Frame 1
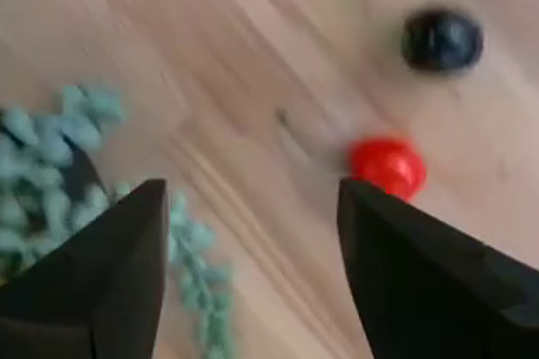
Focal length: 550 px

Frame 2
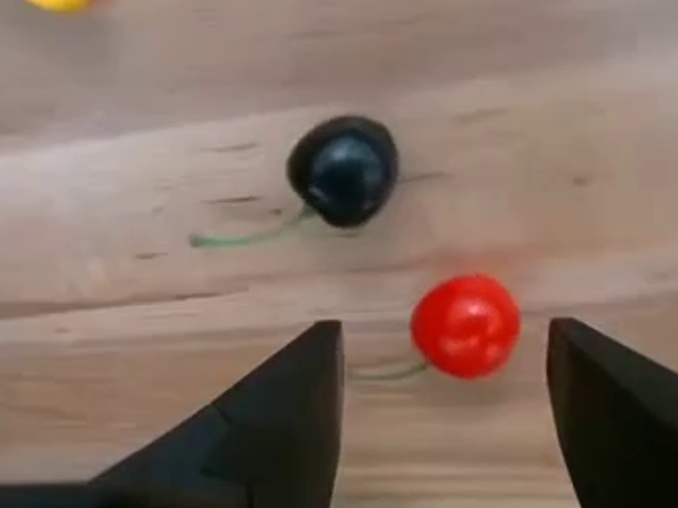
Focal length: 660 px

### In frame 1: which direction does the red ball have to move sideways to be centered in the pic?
left

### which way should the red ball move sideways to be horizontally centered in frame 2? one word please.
left

